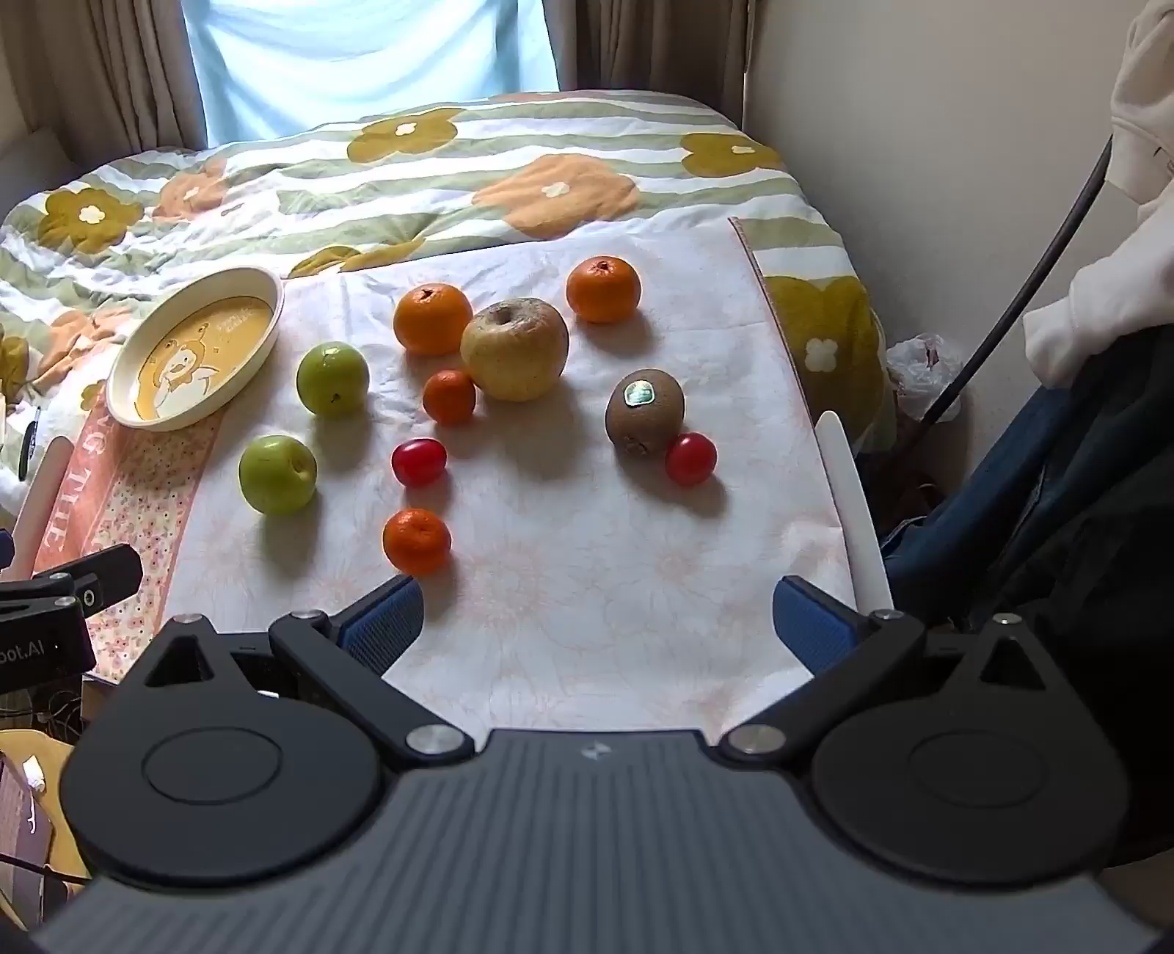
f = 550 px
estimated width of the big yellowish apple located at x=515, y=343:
70 millimetres
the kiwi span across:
48 millimetres
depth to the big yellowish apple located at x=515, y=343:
333 millimetres
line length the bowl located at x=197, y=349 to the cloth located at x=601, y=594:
425 millimetres
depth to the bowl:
405 millimetres
